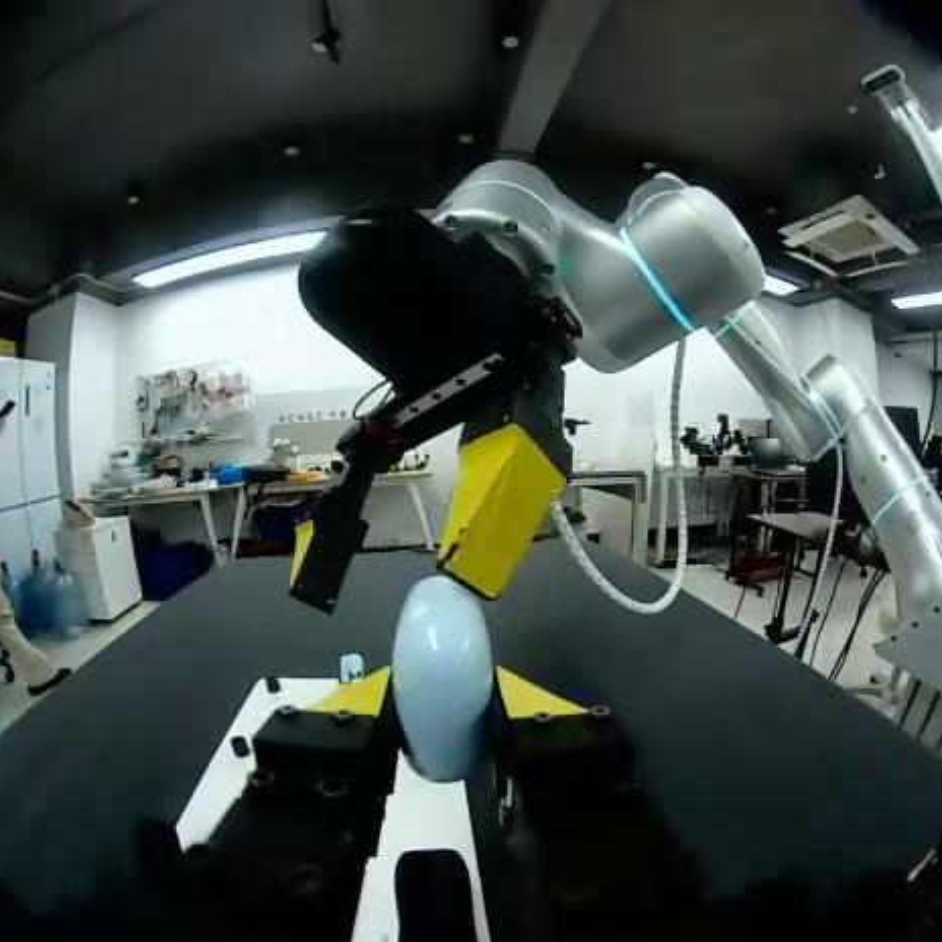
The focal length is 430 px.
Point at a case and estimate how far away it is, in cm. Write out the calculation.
Location: (441, 677)
Endpoints: (392, 679), (492, 679)
Apparent size = 492 - 392 = 100 px
True size ≈ 2.3 cm
Depth = focal length · true size / apparent size = 430 · 2.3 / 100 = 9.9 cm
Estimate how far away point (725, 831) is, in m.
0.140
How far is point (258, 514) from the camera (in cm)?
263.9
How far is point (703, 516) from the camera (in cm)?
316.8
